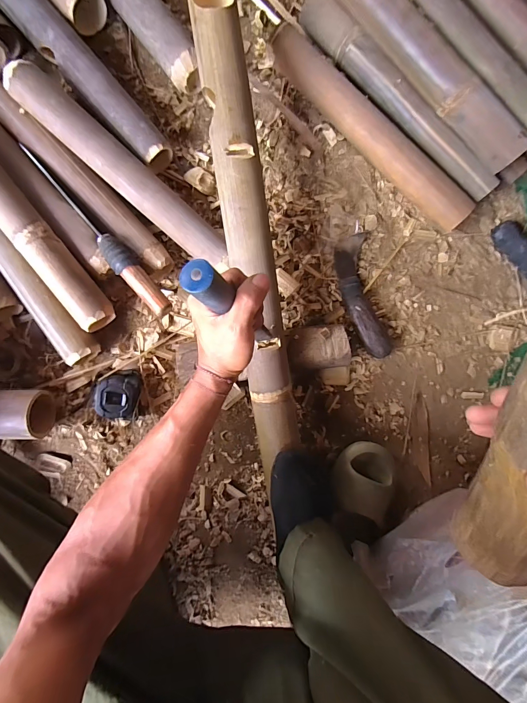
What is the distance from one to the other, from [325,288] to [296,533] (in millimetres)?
376

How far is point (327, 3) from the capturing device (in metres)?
0.50

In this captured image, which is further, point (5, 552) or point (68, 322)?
point (68, 322)

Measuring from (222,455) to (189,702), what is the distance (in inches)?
11.81

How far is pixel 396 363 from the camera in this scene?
580 mm

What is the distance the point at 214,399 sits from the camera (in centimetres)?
31.0

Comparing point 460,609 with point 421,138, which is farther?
point 421,138

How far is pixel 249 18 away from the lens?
0.55 meters

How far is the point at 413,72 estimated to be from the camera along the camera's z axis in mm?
485

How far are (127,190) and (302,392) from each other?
415 millimetres

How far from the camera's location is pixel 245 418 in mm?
562

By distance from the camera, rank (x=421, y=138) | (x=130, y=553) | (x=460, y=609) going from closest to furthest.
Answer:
(x=130, y=553) < (x=460, y=609) < (x=421, y=138)

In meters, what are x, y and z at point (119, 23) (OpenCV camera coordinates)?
(-0.235, -0.536, 0.534)

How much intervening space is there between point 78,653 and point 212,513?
344 millimetres

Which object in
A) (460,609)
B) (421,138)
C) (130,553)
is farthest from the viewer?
(421,138)

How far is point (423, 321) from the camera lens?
0.58 m

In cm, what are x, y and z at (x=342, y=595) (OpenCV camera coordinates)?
(7.0, 21.6, 28.9)

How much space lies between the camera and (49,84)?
456 millimetres

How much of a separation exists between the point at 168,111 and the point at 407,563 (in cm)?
81.1

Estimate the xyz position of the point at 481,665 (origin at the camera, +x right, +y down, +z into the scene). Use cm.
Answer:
(31.6, 45.6, 47.5)

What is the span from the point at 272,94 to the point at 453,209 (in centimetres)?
35.0

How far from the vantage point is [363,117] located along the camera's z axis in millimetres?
515

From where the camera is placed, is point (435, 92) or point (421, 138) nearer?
point (435, 92)
